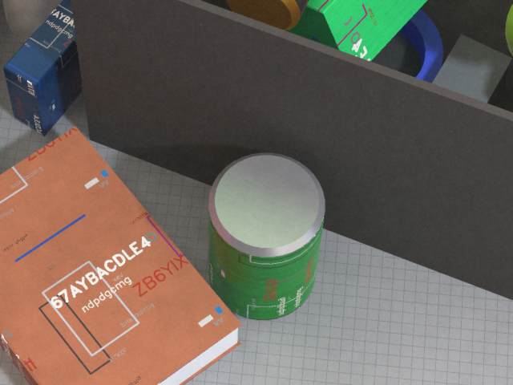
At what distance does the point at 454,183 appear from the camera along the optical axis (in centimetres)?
100.0

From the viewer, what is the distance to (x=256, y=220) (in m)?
1.00

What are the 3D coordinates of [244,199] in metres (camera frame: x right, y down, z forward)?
(-0.007, 0.004, 1.011)

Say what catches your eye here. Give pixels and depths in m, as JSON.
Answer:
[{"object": "box", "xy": [46, 72], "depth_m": 1.097}]

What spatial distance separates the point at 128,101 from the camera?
1080 mm

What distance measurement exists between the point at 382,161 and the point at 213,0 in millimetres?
258

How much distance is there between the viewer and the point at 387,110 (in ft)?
3.14

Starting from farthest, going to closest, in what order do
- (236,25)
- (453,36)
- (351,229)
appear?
(453,36) > (351,229) > (236,25)

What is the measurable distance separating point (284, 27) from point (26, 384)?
29.2cm

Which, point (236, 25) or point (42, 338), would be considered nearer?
point (236, 25)

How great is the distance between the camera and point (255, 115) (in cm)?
102.7

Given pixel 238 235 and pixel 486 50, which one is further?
pixel 486 50

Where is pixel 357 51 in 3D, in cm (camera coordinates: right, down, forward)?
(6.8, -9.4, 107.6)

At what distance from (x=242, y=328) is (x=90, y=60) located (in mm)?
208

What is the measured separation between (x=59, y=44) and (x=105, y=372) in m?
0.23

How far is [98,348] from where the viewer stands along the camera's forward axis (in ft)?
3.42

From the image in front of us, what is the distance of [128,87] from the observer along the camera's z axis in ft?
3.49

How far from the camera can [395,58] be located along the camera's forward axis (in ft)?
3.90
